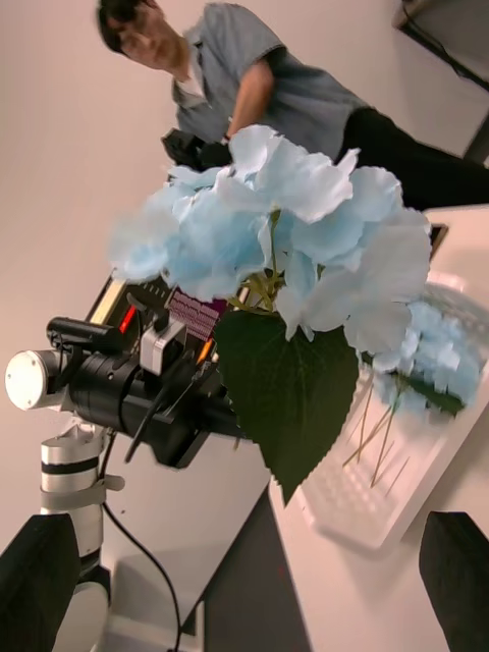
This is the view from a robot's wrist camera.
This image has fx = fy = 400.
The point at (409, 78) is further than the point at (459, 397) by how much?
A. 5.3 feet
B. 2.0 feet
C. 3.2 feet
A. 5.3 feet

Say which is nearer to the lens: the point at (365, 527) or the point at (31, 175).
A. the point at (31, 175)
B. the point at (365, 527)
B. the point at (365, 527)

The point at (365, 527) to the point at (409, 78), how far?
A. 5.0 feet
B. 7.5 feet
B. 7.5 feet

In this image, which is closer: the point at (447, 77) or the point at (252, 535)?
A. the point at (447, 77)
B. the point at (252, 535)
A. the point at (447, 77)

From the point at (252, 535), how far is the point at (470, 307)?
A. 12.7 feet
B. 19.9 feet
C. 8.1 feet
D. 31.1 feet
C. 8.1 feet

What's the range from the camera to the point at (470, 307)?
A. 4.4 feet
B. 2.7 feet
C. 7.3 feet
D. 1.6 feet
D. 1.6 feet

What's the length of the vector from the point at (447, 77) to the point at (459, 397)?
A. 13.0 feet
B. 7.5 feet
B. 7.5 feet

